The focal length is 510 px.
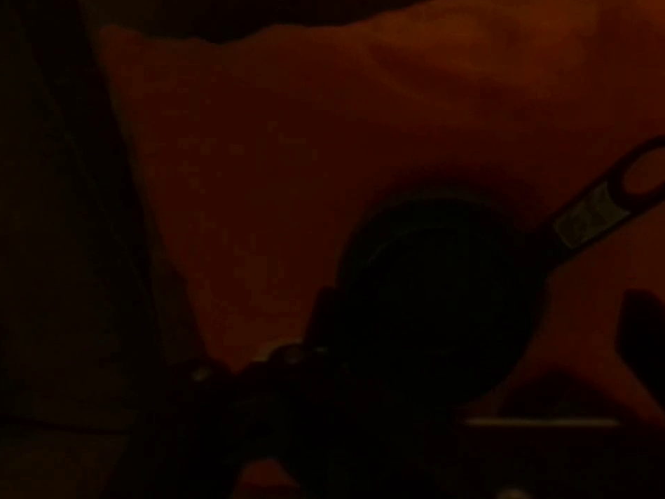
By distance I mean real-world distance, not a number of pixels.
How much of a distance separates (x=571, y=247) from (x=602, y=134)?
0.304 feet

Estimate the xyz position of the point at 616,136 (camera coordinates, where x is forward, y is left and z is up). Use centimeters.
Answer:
(25.9, -15.0, 6.0)

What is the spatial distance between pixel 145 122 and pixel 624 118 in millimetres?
286

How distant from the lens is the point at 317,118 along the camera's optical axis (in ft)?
0.98

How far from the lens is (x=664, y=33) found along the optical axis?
240 mm

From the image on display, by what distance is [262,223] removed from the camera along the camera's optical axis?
32.7cm

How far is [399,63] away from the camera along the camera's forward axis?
288 mm

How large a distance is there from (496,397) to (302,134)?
0.664 feet

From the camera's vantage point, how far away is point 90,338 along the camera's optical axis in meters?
0.56

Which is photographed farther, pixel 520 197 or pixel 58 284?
pixel 58 284

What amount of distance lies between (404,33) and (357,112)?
0.183 feet

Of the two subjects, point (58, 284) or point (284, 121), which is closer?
point (284, 121)

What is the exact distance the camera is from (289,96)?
0.999ft

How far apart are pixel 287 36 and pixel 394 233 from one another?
14.8 centimetres

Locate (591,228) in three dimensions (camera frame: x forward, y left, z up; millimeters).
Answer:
(199, -105, 9)

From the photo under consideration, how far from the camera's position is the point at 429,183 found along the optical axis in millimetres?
271

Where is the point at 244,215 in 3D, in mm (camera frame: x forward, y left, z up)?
(331, 54, 21)

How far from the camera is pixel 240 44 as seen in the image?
0.32 meters

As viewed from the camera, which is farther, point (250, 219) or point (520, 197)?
point (250, 219)

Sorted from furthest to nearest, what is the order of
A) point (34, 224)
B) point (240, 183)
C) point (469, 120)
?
point (34, 224) → point (240, 183) → point (469, 120)

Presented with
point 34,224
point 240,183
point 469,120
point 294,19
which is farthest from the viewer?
point 34,224

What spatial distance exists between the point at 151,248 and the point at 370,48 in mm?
328

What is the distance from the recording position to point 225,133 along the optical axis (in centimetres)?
32.2
